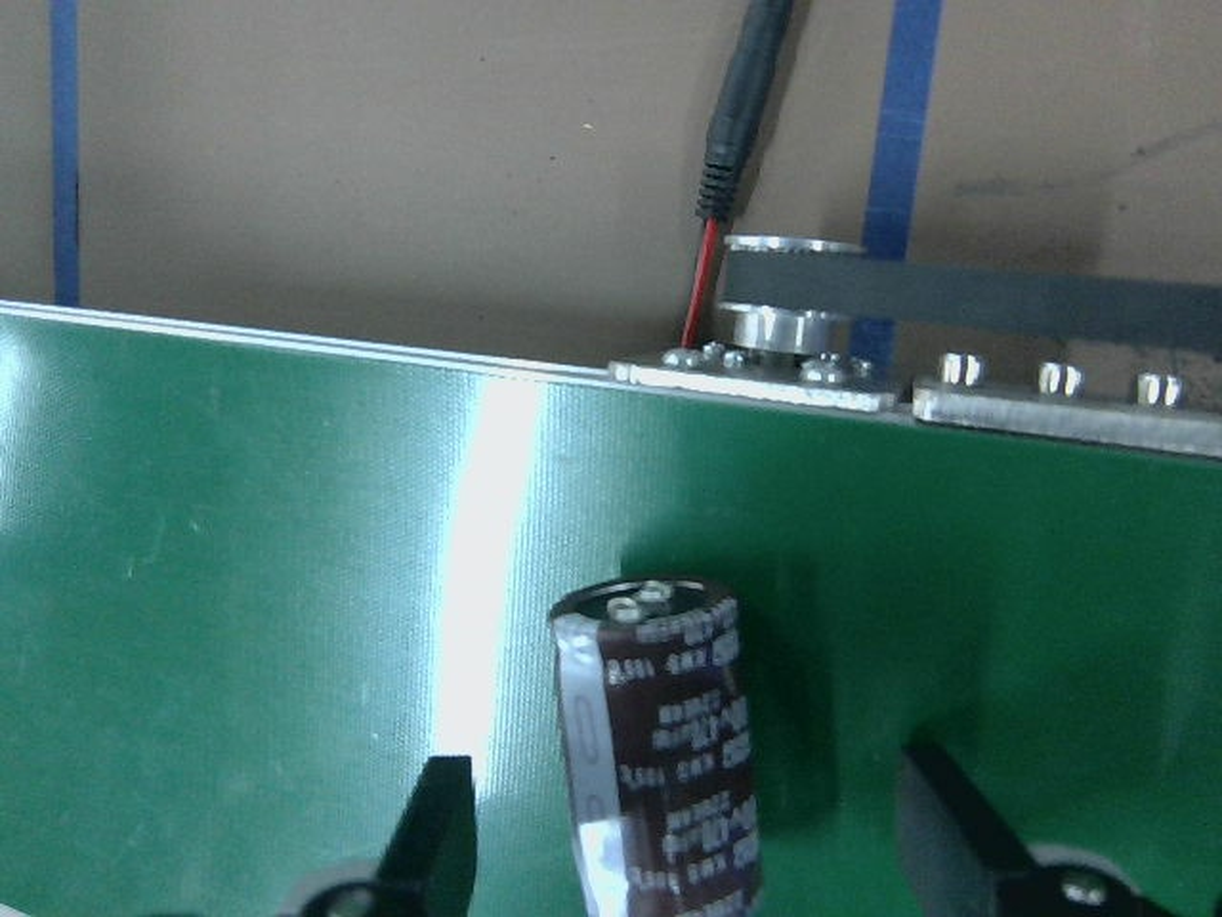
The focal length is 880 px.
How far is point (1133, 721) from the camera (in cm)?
13.6
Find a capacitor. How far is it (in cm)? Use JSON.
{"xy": [659, 746], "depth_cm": 13.0}
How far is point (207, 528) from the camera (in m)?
0.190
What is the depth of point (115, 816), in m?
0.210
